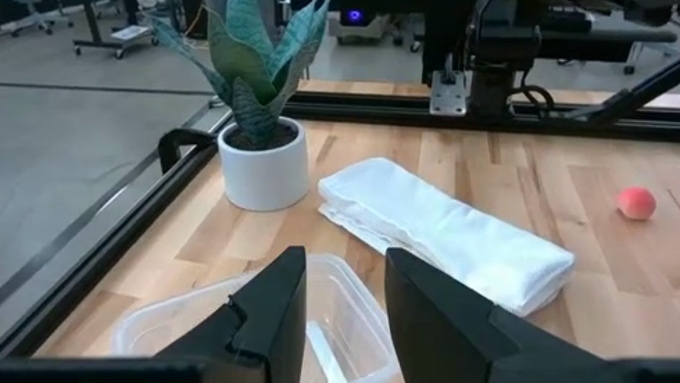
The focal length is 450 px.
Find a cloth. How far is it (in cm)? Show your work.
Pixel: (382, 203)
Opposite edges: (328, 177), (556, 293)
Span in the image = √((556 - 328)² + (293 - 177)²) = 256 px
Physical span ≈ 23.2 cm
Depth = focal length × physical span / span in the image = 450 × 23.2 / 256 = 40.8 cm
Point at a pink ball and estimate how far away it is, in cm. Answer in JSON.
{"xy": [636, 201], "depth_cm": 44.2}
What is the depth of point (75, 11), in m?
5.20
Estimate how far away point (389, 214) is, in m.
0.44
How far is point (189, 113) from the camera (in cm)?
294.2
